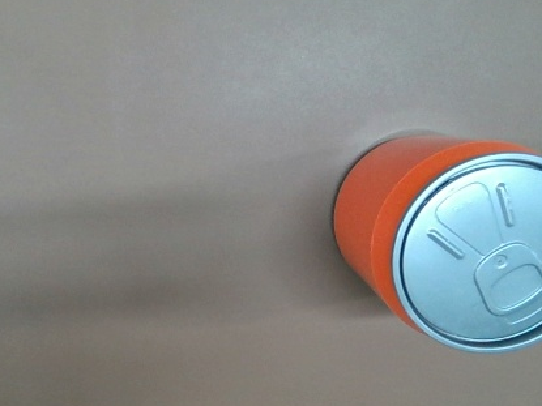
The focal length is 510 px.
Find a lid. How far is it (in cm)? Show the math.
Position in the image: (499, 260)
Edges: (499, 154), (499, 350)
Apparent size = 350 - 154 = 196 px
Actual size ≈ 16.3 cm
Distance from the camera = focal length × actual size / apparent size = 510 × 16.3 / 196 = 42.4 cm
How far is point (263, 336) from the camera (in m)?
0.65
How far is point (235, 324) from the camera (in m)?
0.65
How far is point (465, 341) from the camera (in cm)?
42.3
